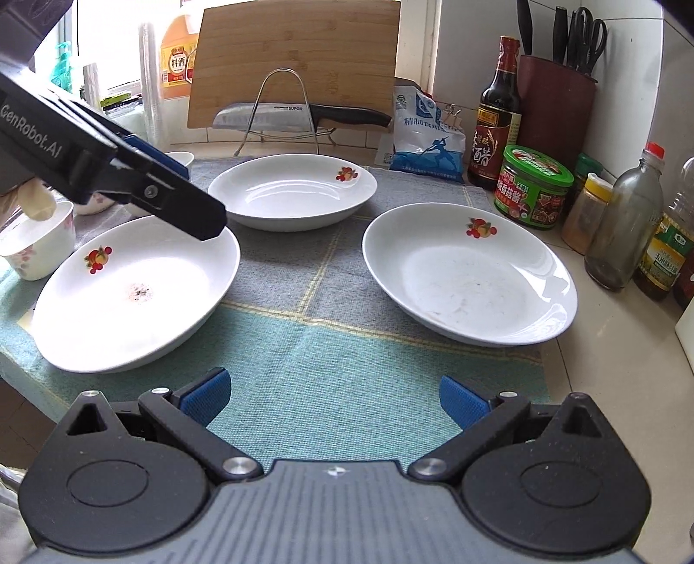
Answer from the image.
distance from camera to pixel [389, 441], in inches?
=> About 6.3 inches.
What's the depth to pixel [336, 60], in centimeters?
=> About 41.5 centimeters.
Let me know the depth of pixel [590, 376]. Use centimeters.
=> About 18.8 centimeters.
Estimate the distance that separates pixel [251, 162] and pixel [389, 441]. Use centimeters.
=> About 35.4 centimeters.
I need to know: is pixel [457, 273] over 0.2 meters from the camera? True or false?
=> True.
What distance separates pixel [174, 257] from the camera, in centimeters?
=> About 25.9 centimeters.
